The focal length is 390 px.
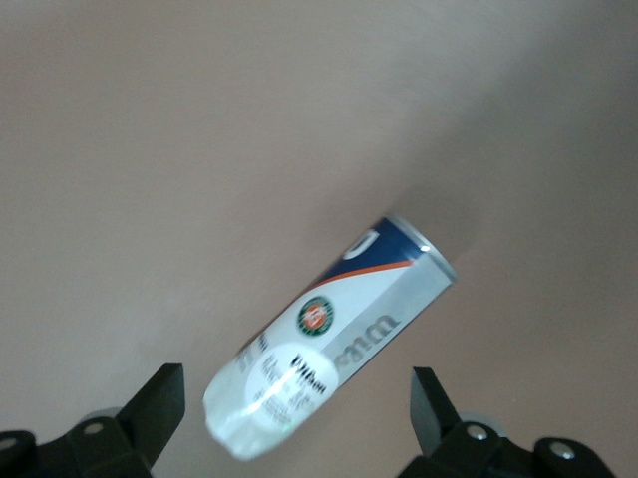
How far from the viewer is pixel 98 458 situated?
0.089 meters

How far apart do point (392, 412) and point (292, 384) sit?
0.129m

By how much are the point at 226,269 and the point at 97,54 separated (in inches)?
8.15

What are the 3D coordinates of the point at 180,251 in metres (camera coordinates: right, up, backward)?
(-0.122, -0.007, -0.334)

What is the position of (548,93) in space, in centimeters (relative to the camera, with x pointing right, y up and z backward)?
(19.2, 12.7, -32.4)

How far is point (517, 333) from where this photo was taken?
34.7 cm

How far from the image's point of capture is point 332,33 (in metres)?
0.316

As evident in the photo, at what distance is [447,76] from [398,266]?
0.568ft

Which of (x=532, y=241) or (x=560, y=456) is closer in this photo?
(x=560, y=456)

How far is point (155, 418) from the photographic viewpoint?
0.120 meters

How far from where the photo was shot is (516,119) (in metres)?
0.326

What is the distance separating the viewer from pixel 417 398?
13.8cm

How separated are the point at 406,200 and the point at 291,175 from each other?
0.329ft

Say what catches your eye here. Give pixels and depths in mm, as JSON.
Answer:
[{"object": "can", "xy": [329, 339], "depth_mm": 270}]

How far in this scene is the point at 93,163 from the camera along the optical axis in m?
0.324

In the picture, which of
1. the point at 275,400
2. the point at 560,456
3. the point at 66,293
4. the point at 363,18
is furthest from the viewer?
the point at 66,293

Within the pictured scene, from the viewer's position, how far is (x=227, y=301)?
1.113ft

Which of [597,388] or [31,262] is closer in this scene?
[31,262]
